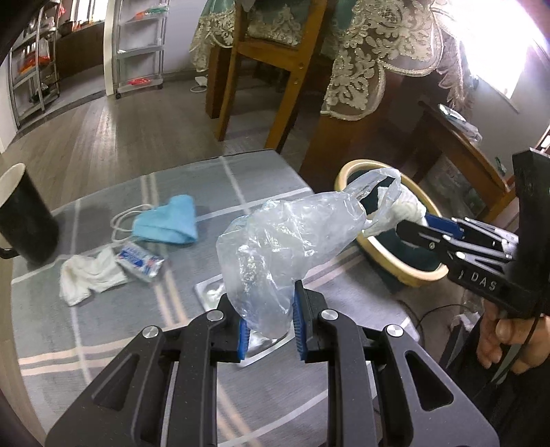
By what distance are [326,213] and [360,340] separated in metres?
0.059

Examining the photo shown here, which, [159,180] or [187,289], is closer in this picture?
[187,289]

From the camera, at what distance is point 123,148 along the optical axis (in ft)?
2.101

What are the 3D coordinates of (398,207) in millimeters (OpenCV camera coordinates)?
(106, -15, 155)

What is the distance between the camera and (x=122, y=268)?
188mm

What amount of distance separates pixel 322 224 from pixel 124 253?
0.213m

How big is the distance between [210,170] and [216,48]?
709mm

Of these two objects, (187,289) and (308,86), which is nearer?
(187,289)

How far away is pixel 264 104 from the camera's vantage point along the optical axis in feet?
3.605

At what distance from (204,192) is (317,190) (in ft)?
1.016

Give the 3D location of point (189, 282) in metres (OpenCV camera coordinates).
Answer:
(-0.087, 0.060, 0.204)

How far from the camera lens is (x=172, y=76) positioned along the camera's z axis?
114.6cm

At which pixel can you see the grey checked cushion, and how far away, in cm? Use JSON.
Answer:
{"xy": [261, 186], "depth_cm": 31.0}

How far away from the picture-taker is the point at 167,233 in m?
0.205

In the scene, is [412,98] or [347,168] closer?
[347,168]

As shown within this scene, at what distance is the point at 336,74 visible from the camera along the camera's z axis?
31.5cm

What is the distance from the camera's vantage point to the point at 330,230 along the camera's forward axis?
9.7cm

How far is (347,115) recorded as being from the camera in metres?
0.347

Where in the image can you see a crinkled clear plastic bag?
(285, 241)
